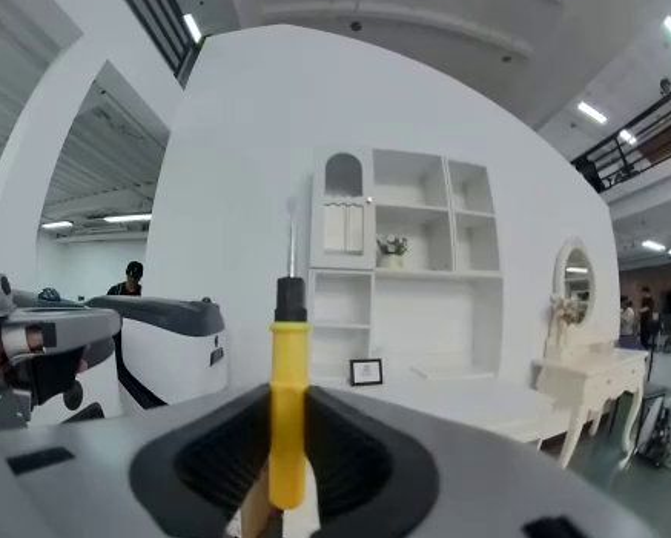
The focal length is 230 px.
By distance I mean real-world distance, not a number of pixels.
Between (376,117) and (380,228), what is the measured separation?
82.2 cm

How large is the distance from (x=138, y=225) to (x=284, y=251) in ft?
12.868

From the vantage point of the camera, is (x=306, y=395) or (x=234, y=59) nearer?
(x=306, y=395)

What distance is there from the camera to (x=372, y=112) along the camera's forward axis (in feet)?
4.801

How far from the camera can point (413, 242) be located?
1.332 meters

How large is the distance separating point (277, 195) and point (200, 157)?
0.665 metres

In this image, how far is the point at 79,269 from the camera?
3.203 m

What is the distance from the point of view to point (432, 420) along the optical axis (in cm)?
7.4

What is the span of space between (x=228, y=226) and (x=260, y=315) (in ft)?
1.885

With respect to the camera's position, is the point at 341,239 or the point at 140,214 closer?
the point at 341,239

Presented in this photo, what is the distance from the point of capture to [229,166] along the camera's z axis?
52.60 inches

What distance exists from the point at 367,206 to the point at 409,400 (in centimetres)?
83.3

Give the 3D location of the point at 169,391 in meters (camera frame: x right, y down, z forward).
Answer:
(-0.541, 0.418, 0.595)

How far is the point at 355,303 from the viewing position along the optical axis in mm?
1270

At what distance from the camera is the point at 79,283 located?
3.153m

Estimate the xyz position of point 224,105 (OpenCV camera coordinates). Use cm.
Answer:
(-78.9, -125.9, 140.9)

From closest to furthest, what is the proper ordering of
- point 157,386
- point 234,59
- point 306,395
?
point 306,395 < point 157,386 < point 234,59

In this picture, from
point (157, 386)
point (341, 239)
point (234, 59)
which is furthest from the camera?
point (234, 59)

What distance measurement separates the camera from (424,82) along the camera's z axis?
156.4 cm

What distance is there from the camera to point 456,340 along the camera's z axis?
1.285 meters

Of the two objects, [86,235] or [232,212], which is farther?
[86,235]

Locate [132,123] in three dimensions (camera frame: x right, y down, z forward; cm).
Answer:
(-147.5, -113.2, 116.5)

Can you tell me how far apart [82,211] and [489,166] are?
206.21 inches
